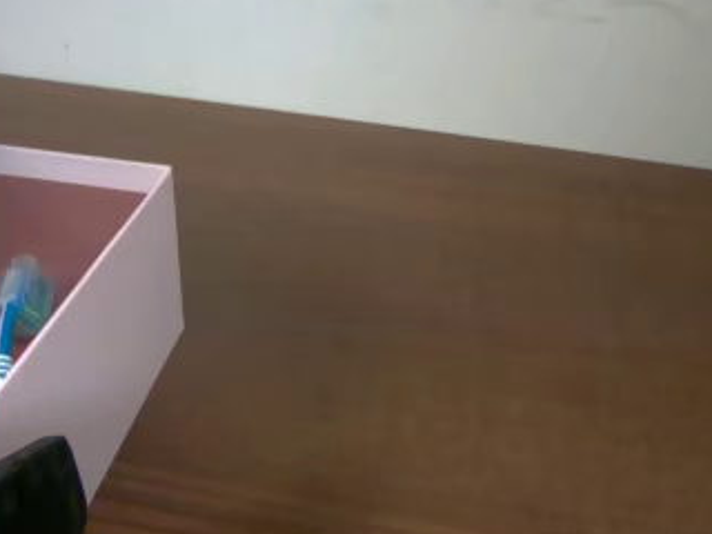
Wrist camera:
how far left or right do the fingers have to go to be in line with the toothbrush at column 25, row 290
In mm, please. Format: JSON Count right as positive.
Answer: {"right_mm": -181}
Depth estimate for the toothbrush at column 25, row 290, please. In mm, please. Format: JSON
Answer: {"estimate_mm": 321}
